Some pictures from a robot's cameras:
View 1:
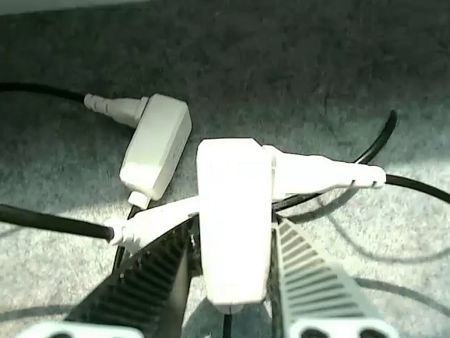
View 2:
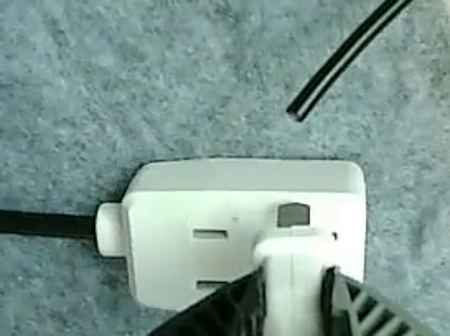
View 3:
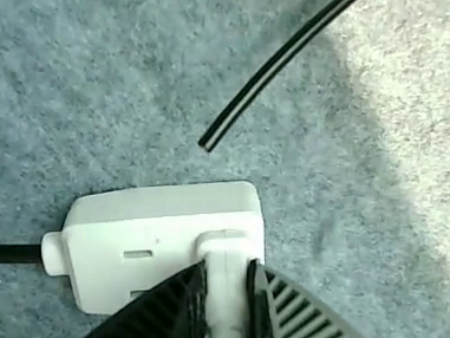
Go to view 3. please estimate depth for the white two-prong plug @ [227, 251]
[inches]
5.1 inches
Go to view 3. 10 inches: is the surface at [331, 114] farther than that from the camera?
no
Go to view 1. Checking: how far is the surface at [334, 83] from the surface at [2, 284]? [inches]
8.9 inches
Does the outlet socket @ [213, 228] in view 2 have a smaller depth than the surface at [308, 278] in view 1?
no
